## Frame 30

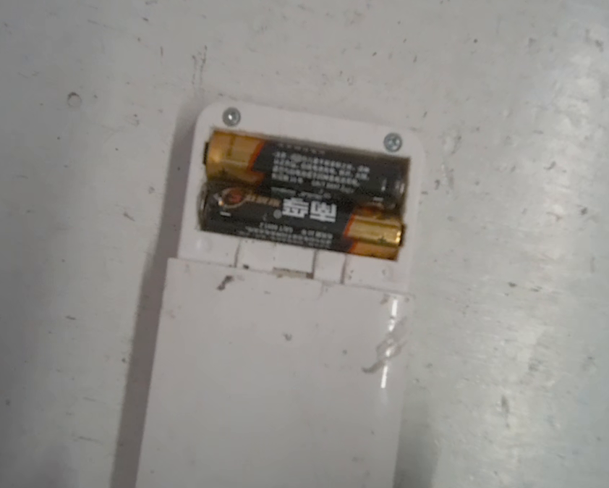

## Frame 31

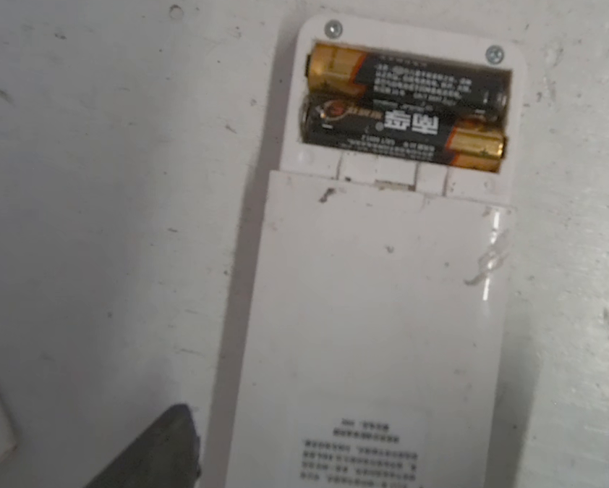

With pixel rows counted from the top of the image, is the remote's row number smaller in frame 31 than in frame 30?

yes

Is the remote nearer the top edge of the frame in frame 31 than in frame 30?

yes

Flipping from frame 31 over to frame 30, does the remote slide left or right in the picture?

left

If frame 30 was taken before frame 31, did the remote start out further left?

yes

